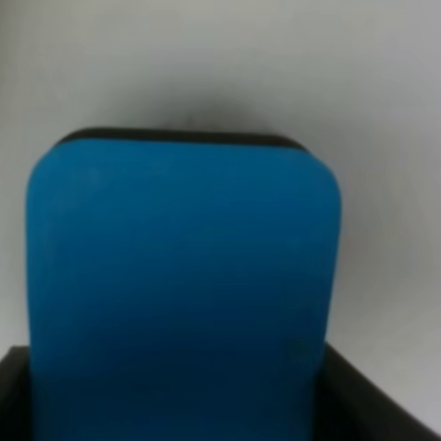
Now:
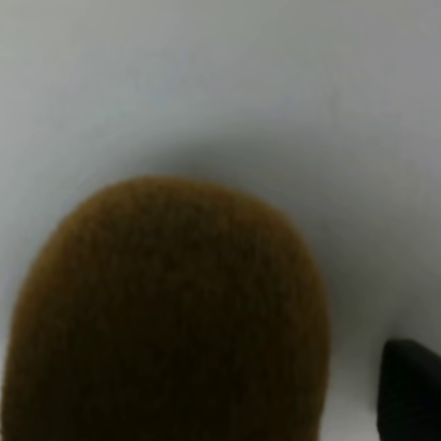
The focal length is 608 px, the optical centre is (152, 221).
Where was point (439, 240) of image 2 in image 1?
[113, 25]
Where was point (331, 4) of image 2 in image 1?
out of view
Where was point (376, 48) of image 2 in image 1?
out of view
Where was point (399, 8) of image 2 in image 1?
out of view
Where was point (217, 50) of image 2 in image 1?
out of view
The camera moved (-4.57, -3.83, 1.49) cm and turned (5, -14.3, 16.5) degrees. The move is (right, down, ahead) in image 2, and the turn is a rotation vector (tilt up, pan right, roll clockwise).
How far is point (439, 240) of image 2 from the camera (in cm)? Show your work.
In image 1: (113, 25)
Lens distortion: small
With the camera's turn undone = (113, 25) rotated by (-5, 14.3, -16.5) degrees = (217, 78)
Parallax in x = 217 - 439 = -222 px
Pixels from centre = 217 - 152 = 65 px
Depth = (focal length · move right - pixels from centre · move ahead) / parallax = (608 · (-4.57) - 65 · 1.49) / (-222) = (-2778.56 - 96.85) / (-222) = -2875.41 / (-222) = 13.0 cm
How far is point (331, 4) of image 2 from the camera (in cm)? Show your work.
In image 1: out of view, so can't triangulate
Depth ≈ 12.7 cm
